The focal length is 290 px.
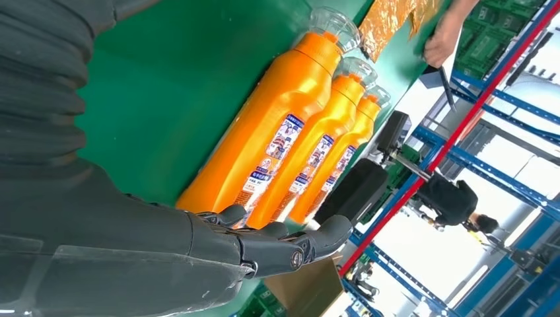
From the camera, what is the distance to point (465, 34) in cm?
227.0

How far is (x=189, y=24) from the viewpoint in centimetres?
23.0

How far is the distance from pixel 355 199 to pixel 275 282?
1.149 ft

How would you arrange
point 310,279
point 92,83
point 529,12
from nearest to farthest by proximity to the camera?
point 92,83 → point 310,279 → point 529,12

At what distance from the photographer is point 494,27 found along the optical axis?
7.233 ft

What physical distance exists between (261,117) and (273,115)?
0.01 meters

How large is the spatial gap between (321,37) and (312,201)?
311mm

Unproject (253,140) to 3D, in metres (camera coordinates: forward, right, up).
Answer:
(0.302, -0.028, 0.022)

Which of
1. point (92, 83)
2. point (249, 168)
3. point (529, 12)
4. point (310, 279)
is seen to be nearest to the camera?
point (92, 83)

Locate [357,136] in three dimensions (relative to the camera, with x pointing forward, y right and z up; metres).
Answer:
(0.512, 0.140, 0.046)

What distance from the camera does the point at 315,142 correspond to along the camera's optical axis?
40.9 centimetres

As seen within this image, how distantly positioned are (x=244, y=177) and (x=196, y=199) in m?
0.06

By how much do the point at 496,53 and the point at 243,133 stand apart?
267.5 cm

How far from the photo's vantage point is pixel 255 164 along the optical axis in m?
0.31

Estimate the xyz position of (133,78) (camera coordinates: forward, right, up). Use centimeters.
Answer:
(22.3, -11.6, 6.6)

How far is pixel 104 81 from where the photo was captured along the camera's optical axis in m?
0.21

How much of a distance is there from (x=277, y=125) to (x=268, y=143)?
2.2 centimetres

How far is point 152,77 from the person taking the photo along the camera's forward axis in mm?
234

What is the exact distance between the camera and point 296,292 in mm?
823

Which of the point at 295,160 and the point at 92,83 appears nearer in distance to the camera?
the point at 92,83

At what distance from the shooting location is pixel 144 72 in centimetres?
22.7

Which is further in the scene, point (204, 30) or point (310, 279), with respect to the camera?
point (310, 279)

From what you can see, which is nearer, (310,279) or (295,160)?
(295,160)
